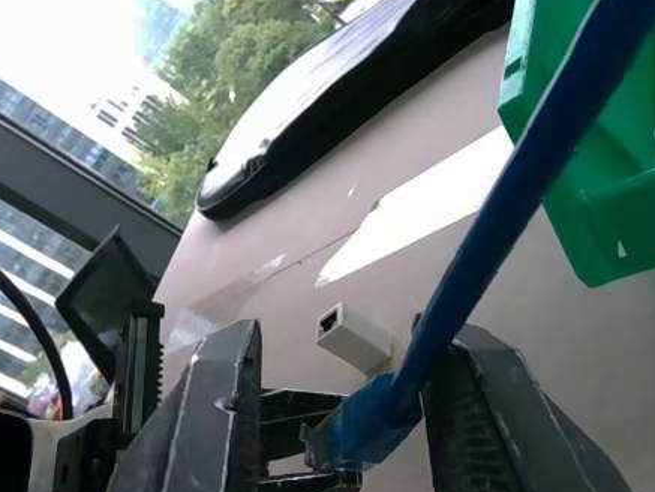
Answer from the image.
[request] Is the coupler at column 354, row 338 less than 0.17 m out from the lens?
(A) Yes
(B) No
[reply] (B) No
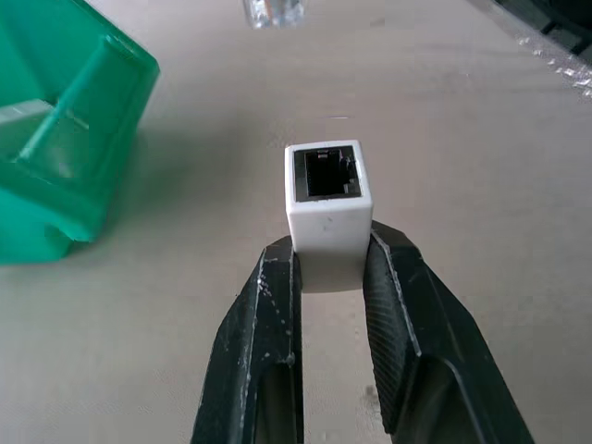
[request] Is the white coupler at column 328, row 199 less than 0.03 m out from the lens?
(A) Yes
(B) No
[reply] (B) No
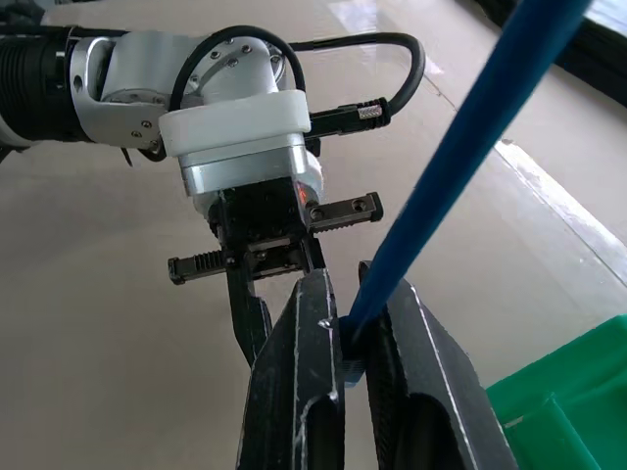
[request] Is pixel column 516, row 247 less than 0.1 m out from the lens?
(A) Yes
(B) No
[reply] (B) No
